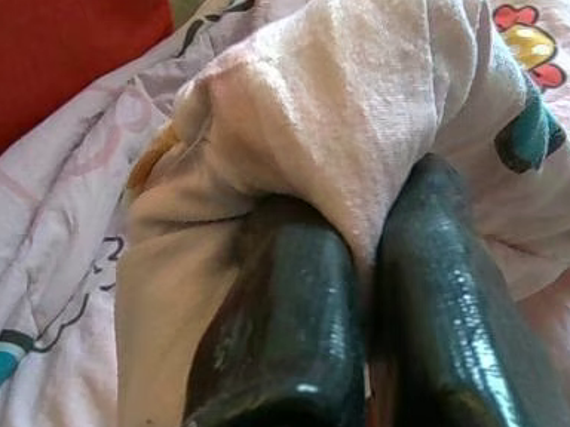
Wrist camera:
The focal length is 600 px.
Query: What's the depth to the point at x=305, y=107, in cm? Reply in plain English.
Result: 7.5 cm, roughly.
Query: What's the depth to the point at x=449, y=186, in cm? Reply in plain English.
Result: 7.8 cm, roughly.
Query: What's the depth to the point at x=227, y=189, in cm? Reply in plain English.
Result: 9.0 cm, roughly.
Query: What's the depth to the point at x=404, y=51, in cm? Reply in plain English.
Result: 8.2 cm, roughly.
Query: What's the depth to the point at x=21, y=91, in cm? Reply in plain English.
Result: 53.0 cm, roughly.
